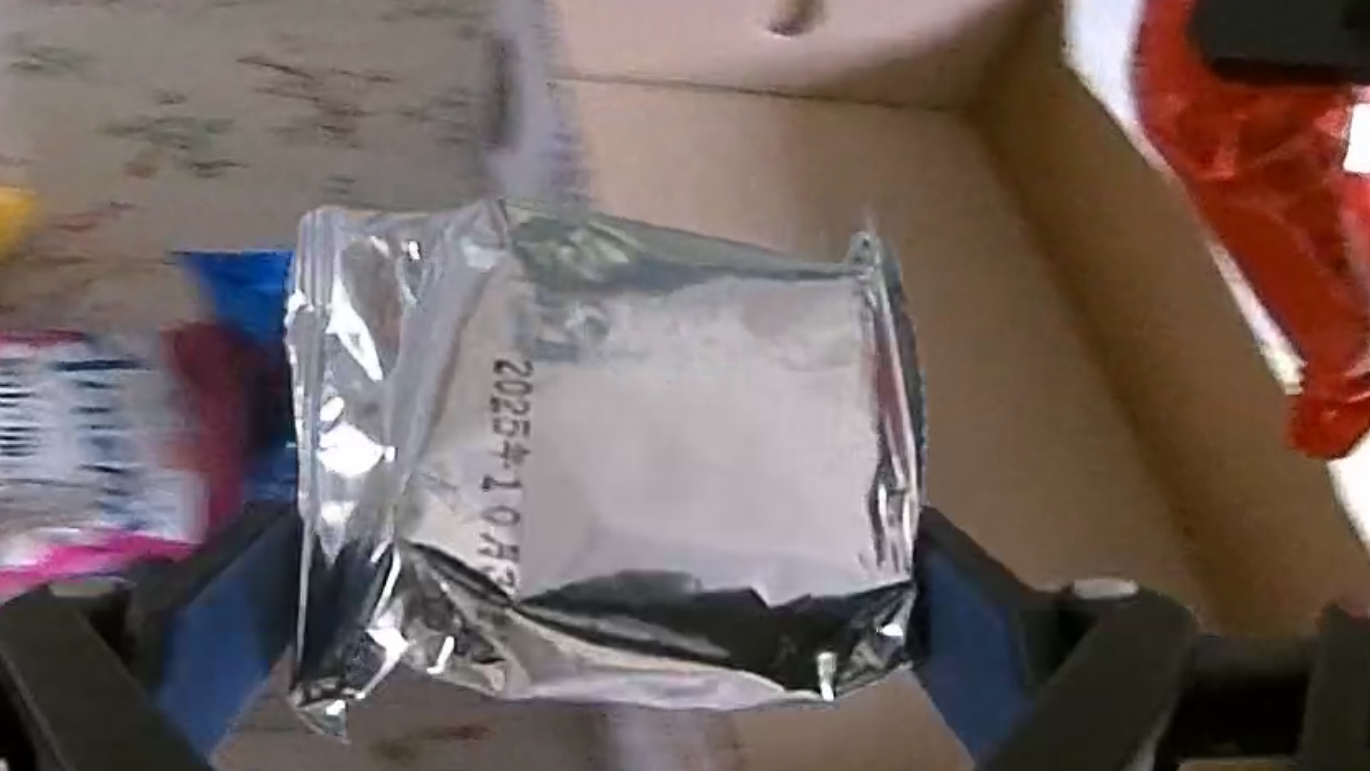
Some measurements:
Tell me the width of the silver packet in the real world. Measure in cm. Roughly is fine. Return JSON.
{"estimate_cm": 7}
